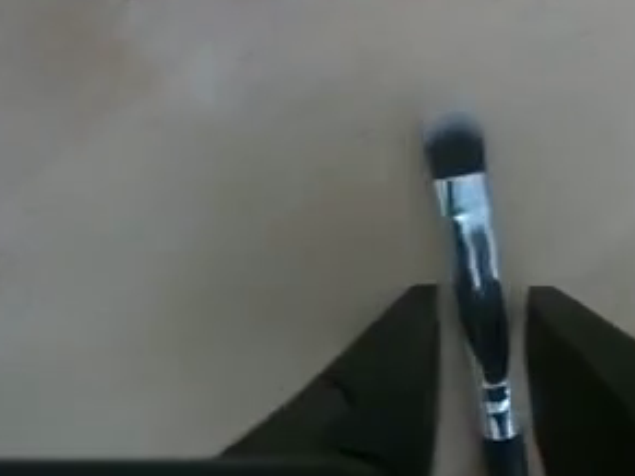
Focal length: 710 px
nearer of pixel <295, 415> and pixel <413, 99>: Pixel <295, 415>
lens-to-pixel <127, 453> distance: 96 millimeters
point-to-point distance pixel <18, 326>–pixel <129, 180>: 22 millimeters
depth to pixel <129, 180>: 90 millimeters
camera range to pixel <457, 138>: 87 millimeters
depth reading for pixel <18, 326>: 93 millimeters
